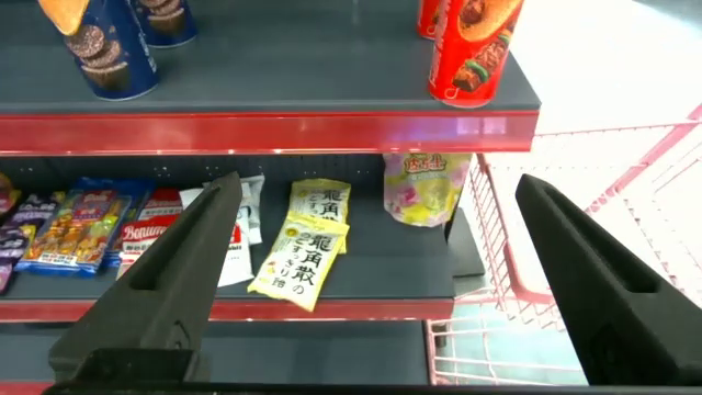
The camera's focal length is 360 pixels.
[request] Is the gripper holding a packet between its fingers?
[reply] No, the gripper's fingers are open and empty.
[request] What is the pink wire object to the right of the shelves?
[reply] A shopping cart or basket
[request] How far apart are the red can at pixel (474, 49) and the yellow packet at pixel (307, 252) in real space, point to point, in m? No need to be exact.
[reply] 0.50m
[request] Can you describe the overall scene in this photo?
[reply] A black two-fingered gripper reaches toward dark store-style shelves with red front edges. The shelves hold cans and colourful snack or sweet packets. A pink wire shopping cart or basket stands to the right.
